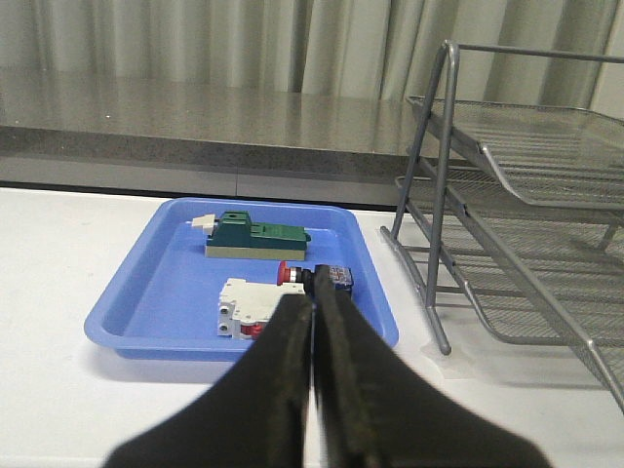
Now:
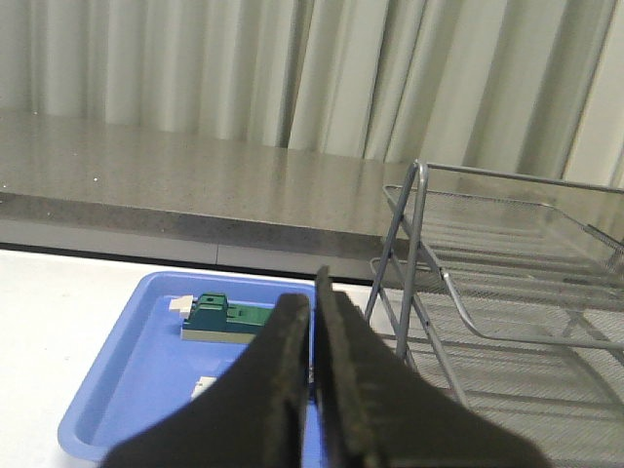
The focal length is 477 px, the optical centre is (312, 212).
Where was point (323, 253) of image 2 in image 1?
[344, 178]
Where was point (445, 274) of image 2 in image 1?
[483, 147]
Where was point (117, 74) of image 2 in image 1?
[123, 24]
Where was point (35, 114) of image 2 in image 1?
[44, 71]
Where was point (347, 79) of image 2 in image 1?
[360, 15]
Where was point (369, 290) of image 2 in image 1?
[393, 213]
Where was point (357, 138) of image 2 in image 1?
[373, 79]
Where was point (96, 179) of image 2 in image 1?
[108, 116]
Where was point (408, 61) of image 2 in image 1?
out of view
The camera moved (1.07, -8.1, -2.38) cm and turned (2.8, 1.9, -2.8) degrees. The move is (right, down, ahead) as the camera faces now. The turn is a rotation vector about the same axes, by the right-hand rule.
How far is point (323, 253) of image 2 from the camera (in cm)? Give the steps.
Match in image 1: (344, 178)
Lens distortion: small
Without the rotation = (344, 178) rotated by (-2.8, -1.9, 2.8) degrees = (329, 203)
Shift in y = 203 - 253 = -50 px
Pixels from centre = 203 - 212 = -9 px
Depth = (focal length * move down - pixels from centre * move ahead) / shift = (477 * (-8.1) - (-9) * (-2.38)) / (-50) = (-3863.7 - 21.42) / (-50) = -3885.12 / (-50) = 77.7 cm
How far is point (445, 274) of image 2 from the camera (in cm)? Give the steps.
Match in image 1: (483, 147)
Lens distortion: small
Without the rotation = (483, 147) rotated by (-2.8, -1.9, 2.8) degrees = (467, 179)
Shift in y = 179 - 274 = -95 px
Pixels from centre = 179 - 212 = -33 px
Depth = (focal length * move down - pixels from centre * move ahead) / shift = (477 * (-8.1) - (-33) * (-2.38)) / (-95) = (-3863.7 - 78.54) / (-95) = -3942.24 / (-95) = 41.5 cm
